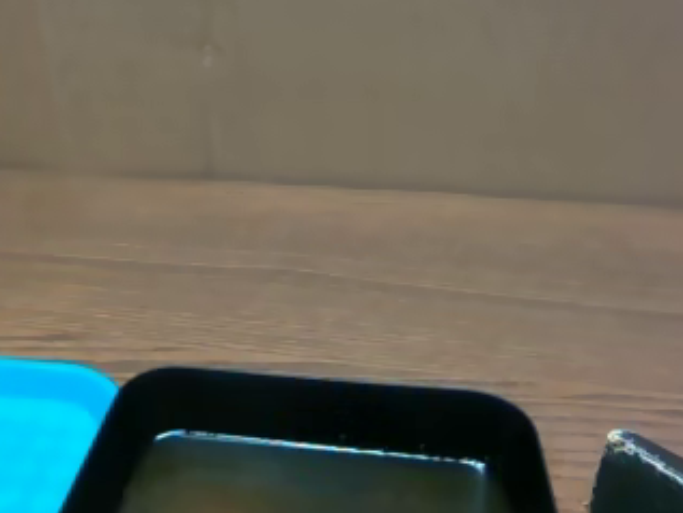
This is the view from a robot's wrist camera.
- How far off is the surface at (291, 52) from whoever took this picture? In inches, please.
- 22.3 inches
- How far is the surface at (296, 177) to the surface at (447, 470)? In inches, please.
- 13.5 inches
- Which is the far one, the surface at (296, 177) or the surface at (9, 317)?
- the surface at (296, 177)
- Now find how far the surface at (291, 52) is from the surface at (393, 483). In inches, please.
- 14.3 inches
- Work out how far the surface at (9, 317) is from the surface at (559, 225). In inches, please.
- 16.1 inches
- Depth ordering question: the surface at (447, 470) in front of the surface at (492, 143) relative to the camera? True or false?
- true
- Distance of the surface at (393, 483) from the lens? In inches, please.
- 13.1 inches
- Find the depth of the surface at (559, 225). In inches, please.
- 22.3 inches
